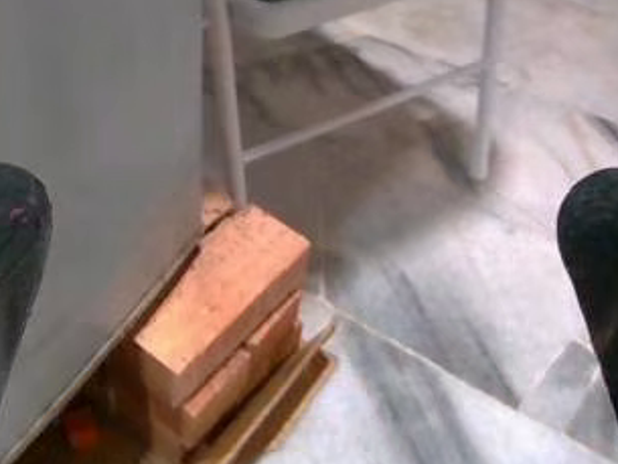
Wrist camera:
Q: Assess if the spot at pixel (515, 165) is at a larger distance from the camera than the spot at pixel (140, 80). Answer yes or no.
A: yes
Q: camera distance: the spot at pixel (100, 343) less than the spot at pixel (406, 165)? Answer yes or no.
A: yes
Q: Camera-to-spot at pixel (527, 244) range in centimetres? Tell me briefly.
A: It's about 112.9 centimeters away.
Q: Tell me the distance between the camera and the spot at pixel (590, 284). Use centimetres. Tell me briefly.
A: Close to 10.0 centimeters.
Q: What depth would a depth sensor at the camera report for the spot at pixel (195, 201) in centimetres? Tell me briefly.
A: Somewhere near 75.9 centimeters.
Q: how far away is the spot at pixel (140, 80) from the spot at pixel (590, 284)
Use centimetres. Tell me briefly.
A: Estimated: 50.6 centimeters.
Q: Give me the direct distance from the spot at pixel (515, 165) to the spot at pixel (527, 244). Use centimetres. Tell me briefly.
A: 15.2 centimeters
